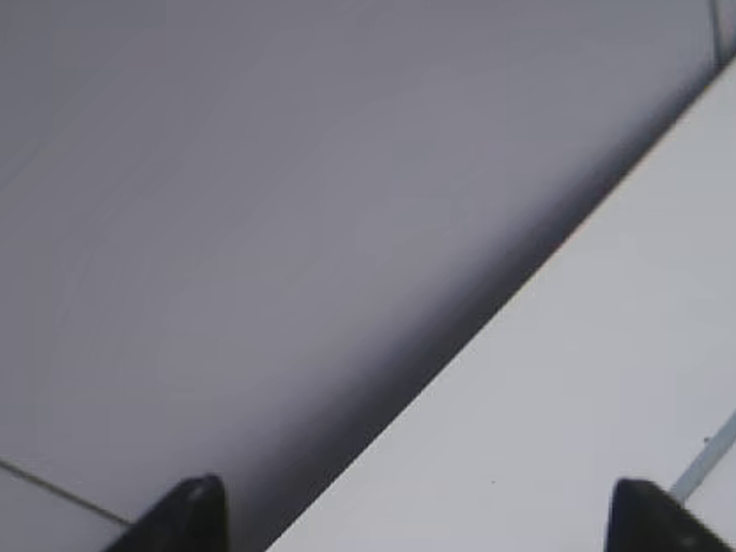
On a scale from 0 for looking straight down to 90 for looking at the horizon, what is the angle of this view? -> 42 degrees
